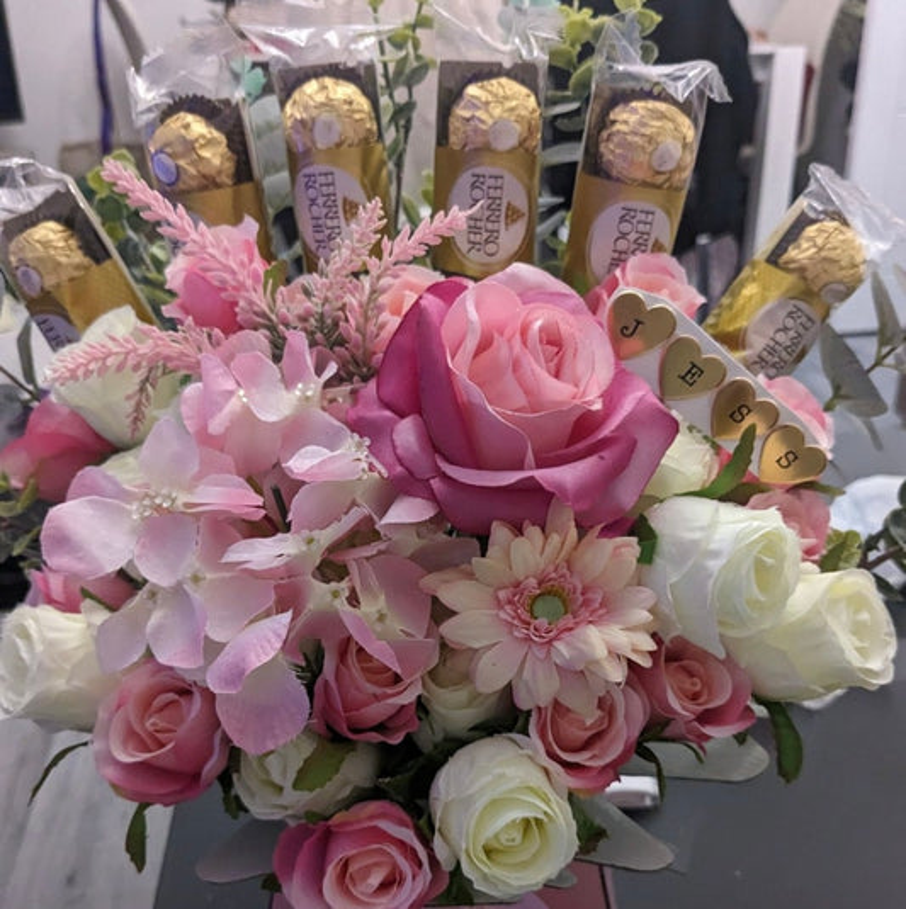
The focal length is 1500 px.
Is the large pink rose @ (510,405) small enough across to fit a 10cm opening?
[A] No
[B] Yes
[B] Yes
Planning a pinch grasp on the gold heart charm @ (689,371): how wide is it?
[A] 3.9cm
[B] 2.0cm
[B] 2.0cm
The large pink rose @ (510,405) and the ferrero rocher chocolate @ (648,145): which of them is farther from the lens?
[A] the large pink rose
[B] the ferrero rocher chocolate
[B] the ferrero rocher chocolate
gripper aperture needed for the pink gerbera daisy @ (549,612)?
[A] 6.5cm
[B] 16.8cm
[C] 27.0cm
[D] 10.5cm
[A] 6.5cm
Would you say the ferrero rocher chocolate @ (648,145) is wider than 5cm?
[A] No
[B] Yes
[A] No
